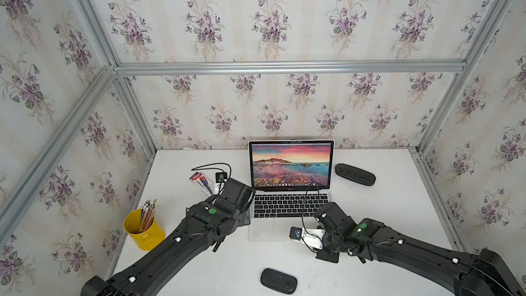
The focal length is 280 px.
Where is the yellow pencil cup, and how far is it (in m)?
(131, 221), 0.894 m
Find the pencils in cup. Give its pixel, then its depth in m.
(149, 206), 0.837 m
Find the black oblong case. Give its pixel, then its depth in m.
(359, 175), 1.103 m
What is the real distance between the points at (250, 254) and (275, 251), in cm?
8.3
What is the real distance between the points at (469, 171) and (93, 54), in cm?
131.6
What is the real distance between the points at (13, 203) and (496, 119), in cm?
130.3
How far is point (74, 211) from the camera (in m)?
0.804
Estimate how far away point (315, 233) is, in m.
0.763
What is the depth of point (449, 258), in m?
0.482
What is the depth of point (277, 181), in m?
1.061
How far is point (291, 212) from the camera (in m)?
1.019
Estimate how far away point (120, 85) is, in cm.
98.5
